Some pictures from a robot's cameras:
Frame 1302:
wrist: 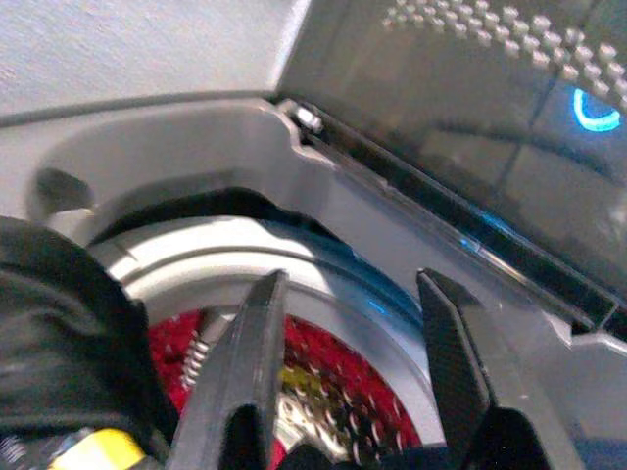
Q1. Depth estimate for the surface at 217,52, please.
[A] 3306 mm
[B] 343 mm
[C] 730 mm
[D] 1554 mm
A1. [B]

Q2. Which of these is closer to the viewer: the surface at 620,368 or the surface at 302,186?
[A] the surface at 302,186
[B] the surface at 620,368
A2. [B]

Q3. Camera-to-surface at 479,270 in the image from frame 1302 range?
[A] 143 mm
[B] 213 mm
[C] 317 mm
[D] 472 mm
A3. [C]

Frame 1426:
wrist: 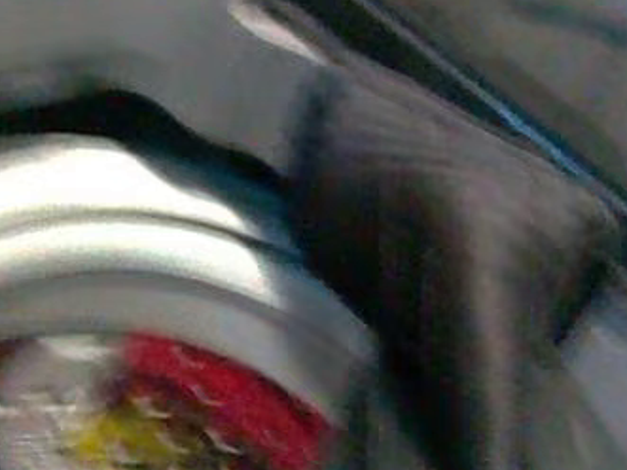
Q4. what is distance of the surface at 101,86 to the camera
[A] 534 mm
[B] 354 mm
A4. [B]

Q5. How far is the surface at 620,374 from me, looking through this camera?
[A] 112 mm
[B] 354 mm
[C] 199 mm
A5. [B]

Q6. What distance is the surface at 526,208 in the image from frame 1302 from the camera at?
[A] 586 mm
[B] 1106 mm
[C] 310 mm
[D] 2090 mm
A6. [C]

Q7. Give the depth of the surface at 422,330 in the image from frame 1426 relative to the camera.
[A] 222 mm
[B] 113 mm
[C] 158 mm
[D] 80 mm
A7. [D]

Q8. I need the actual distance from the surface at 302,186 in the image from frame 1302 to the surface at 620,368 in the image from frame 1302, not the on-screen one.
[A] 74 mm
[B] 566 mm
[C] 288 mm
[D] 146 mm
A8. [C]

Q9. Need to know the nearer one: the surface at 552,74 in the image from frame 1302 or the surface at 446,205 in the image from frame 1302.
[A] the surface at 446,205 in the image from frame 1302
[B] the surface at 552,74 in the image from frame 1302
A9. [B]

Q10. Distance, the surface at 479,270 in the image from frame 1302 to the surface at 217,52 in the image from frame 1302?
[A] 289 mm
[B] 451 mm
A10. [A]

